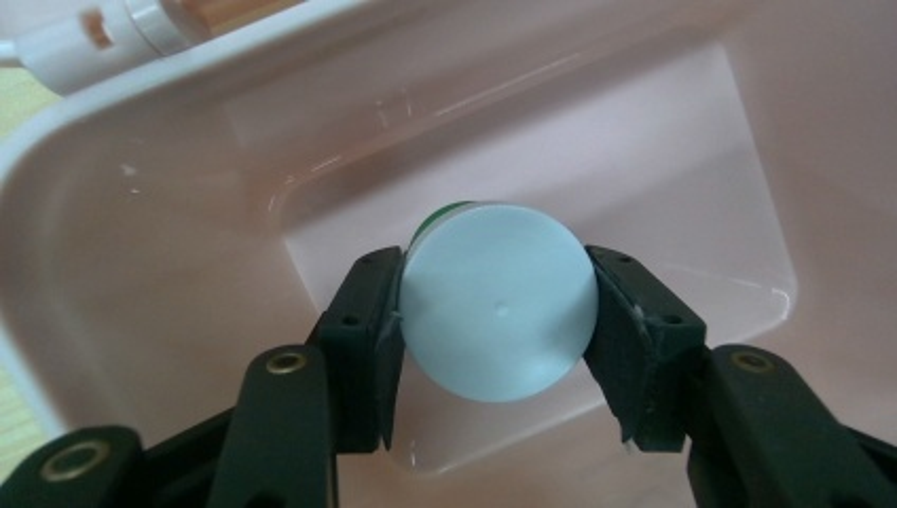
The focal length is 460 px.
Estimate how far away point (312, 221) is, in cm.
19.1
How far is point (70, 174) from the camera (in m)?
0.08
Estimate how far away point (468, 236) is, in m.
0.09
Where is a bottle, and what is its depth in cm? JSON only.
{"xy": [493, 303], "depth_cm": 9.1}
